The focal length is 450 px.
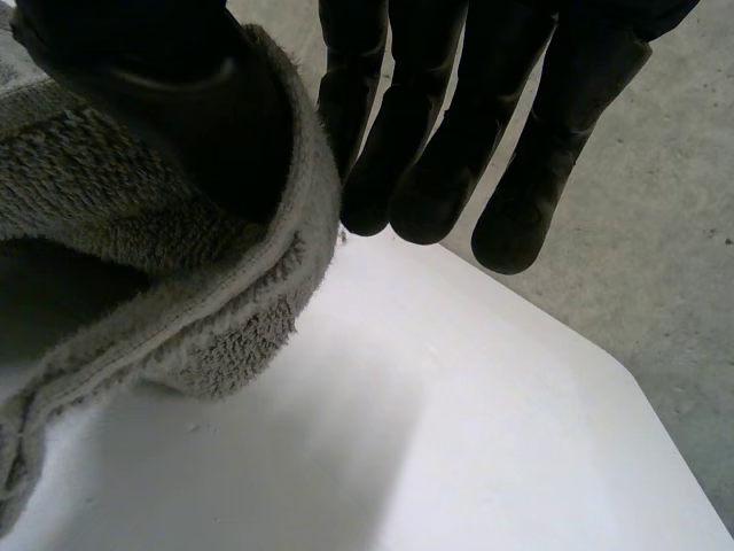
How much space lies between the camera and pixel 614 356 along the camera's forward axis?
0.65m

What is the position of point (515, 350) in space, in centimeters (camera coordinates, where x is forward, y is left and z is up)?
(43.7, -14.7, -7.6)

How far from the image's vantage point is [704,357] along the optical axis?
0.62 m

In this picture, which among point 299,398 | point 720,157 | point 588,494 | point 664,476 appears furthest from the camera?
point 720,157

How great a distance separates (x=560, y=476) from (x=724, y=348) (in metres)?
0.50

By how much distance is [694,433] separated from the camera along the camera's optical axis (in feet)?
2.12

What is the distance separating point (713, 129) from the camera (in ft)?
1.83

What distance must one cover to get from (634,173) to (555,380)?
1.105 feet

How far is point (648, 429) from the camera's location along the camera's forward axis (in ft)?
1.48

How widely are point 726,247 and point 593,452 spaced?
0.43 m

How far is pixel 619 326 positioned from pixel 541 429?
15.87 inches

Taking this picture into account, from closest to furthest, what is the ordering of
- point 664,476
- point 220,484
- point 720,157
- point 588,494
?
point 220,484
point 588,494
point 664,476
point 720,157

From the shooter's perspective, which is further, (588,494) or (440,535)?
(588,494)

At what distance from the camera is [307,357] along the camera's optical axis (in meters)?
0.25

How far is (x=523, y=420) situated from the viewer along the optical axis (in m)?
0.32

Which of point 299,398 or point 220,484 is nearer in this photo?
point 220,484

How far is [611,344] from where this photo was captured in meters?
0.65

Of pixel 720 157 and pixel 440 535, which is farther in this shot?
pixel 720 157

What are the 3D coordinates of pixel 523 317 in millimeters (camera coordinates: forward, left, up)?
(567, -201, -57)

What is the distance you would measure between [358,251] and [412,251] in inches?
4.99

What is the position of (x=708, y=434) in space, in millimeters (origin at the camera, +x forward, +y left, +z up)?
(641, -494, -233)

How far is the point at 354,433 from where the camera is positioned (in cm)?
21.2
